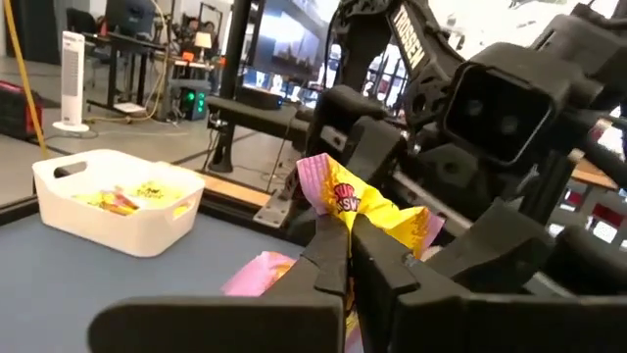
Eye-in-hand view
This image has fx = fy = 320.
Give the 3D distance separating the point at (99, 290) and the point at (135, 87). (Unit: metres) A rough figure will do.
about 4.65 m
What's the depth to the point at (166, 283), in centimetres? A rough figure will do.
about 39 cm
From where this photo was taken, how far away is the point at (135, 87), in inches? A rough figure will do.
about 167 in
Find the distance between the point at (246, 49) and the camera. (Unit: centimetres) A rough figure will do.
about 100 cm
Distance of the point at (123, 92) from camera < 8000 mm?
yes
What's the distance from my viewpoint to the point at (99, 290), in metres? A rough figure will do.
about 0.35 m
